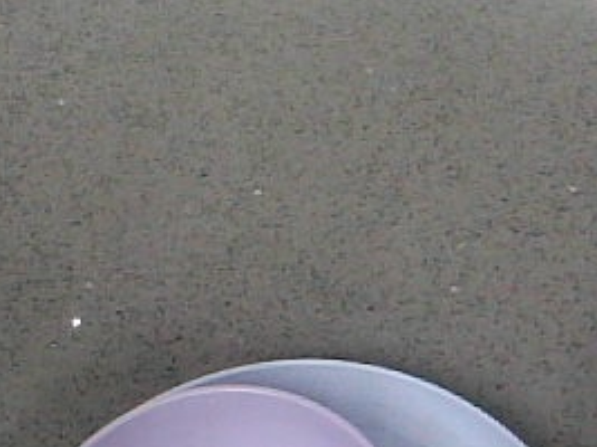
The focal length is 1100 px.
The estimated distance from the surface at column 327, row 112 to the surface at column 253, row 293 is 11.9cm.
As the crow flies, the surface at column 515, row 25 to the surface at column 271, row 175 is 16.4cm.
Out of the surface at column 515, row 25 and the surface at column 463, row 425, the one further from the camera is the surface at column 515, row 25.
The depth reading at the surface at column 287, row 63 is 60.0cm.
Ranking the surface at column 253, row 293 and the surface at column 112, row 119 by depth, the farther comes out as the surface at column 112, row 119.
